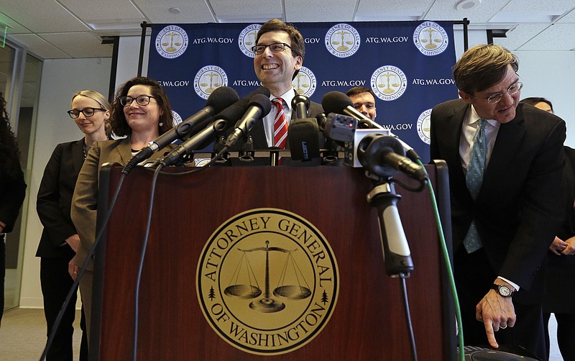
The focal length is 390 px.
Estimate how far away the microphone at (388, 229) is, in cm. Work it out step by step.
Edges: (381, 183), (406, 277)
Real span across the view ≈ 14.1 cm
Apparent span = √((406 - 381)² + (277 - 183)²) = 97 px
Distance from the camera = focal length · real span / apparent span = 390 · 14.1 / 97 = 56.7 cm
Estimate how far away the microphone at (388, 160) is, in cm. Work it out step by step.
Edges: (358, 160), (422, 167)
Real span across the view ≈ 9.9 cm
Apparent span = √((422 - 358)² + (167 - 160)²) = 64 px
Distance from the camera = focal length · real span / apparent span = 390 · 9.9 / 64 = 60.3 cm
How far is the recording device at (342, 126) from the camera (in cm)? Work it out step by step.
Edges: (325, 121), (356, 128)
Real span across the view ≈ 5.2 cm
Apparent span = √((356 - 325)² + (128 - 121)²) = 32 px
Distance from the camera = focal length · real span / apparent span = 390 · 5.2 / 32 = 63.4 cm
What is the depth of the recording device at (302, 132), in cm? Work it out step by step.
Edges: (301, 95), (304, 161)
Real span across the view ≈ 12.1 cm
Apparent span = √((304 - 301)² + (161 - 95)²) = 66 px
Distance from the camera = focal length · real span / apparent span = 390 · 12.1 / 66 = 71.5 cm
